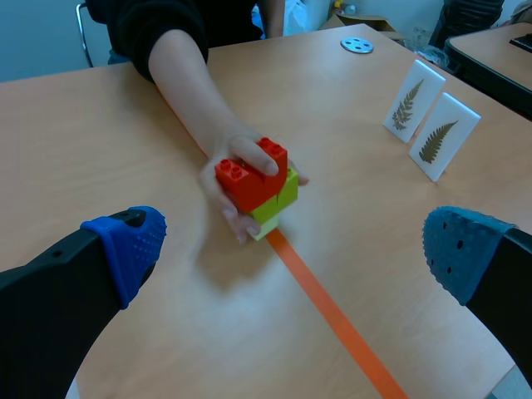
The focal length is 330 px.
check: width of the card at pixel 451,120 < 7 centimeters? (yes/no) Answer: yes
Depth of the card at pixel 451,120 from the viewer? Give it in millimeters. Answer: 415 millimeters
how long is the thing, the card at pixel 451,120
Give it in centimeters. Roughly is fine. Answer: 10 centimeters
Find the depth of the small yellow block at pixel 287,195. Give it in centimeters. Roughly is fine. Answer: 35 centimeters
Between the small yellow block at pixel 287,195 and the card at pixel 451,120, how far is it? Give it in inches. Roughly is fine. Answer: 10 inches
